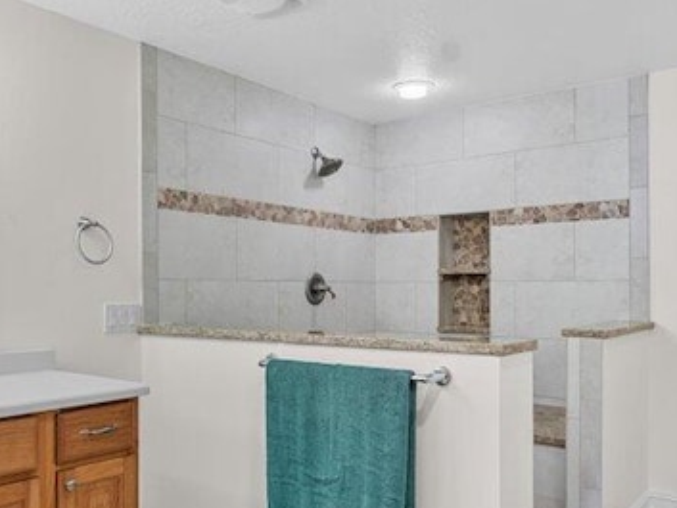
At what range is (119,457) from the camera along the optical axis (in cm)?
191

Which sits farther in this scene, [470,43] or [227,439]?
[470,43]

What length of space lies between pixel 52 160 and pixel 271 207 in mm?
1220

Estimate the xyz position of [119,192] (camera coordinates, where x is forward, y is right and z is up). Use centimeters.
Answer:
(269, -90, 25)

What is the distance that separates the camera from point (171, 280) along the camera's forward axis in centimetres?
288

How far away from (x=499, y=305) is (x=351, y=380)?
2018mm

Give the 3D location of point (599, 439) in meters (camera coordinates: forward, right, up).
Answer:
(2.56, 1.02, -0.73)

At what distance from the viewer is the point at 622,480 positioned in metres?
2.83

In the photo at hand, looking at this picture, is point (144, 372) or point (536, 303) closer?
point (144, 372)

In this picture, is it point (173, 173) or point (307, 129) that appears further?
point (307, 129)

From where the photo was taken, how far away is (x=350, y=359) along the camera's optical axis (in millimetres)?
1970

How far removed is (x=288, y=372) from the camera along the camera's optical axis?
2.02 m

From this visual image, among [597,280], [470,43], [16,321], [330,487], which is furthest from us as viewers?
[597,280]

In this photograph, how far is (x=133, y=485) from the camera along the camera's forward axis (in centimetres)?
193

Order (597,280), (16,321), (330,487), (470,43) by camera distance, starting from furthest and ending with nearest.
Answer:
(597,280) → (470,43) → (16,321) → (330,487)

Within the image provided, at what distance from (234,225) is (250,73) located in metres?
0.73

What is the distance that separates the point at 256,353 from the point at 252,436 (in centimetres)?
29

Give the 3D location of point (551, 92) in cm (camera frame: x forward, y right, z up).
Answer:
(355, 112, 84)

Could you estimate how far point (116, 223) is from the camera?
2.67 m

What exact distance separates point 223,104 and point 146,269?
3.00ft

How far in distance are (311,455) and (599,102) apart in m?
2.44

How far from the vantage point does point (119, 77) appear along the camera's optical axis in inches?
107

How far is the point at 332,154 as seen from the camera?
388 centimetres
